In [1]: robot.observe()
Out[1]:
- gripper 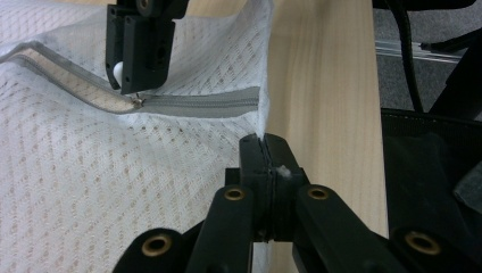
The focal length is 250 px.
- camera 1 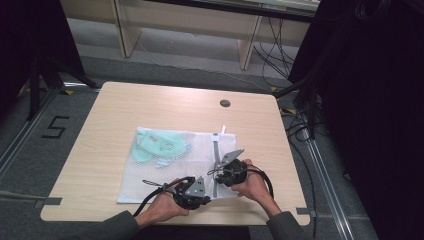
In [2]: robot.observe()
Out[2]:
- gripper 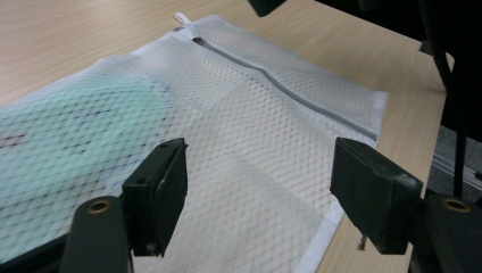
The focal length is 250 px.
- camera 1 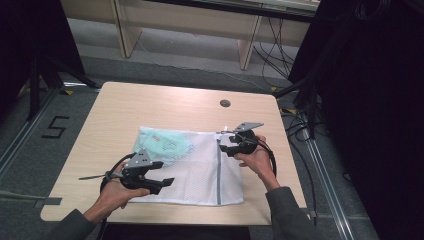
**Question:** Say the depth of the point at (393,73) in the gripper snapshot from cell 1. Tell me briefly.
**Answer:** Around 46 in.

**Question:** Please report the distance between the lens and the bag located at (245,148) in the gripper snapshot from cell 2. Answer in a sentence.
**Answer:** The camera is 9 in from the bag located at (245,148) in the gripper snapshot from cell 2.

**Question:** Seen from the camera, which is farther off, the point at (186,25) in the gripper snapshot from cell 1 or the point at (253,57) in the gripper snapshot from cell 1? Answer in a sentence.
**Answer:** The point at (186,25) in the gripper snapshot from cell 1 lies farther out.

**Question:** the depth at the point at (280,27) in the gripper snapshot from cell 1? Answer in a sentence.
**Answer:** It's about 7 in away.

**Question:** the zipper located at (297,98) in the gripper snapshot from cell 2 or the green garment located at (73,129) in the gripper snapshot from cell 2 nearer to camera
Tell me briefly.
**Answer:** The green garment.

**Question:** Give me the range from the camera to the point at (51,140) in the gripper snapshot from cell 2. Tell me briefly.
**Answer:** Estimated at 7 in.

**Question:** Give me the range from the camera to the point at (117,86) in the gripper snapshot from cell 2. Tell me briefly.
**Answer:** Looks like 9 in.

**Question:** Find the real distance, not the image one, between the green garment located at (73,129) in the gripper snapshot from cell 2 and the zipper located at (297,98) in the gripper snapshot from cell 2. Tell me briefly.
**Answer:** About 9 in, straight-line.

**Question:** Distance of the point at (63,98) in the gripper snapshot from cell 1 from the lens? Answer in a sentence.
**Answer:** The depth is 6 in.

